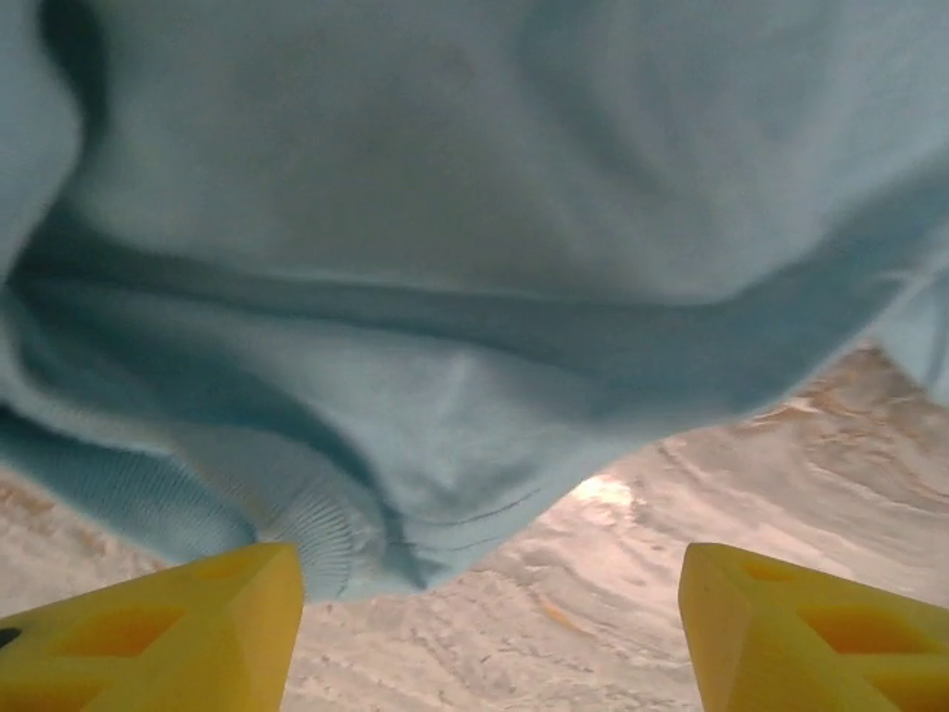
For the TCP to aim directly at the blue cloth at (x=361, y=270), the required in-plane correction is three centimetres left and four centimetres up.
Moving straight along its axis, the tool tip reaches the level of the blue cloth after five centimetres.
